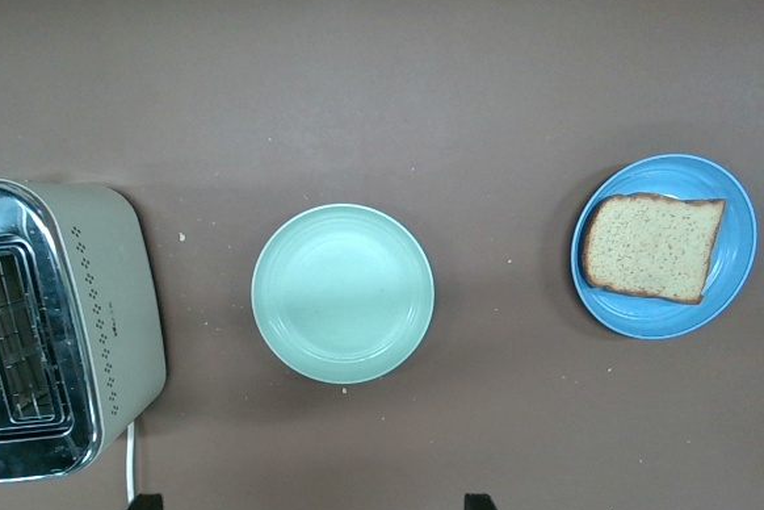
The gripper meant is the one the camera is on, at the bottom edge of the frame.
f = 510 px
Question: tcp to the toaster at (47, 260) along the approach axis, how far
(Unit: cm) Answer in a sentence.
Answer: The toaster at (47, 260) lies ahead of the gripper tips, along the gripper axis, by 23 cm.

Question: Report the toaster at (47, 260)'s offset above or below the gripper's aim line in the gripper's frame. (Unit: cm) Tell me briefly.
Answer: Shift 8 cm up.

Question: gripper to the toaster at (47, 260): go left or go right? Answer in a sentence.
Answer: To line up with the toaster at (47, 260), the gripper must shift left.

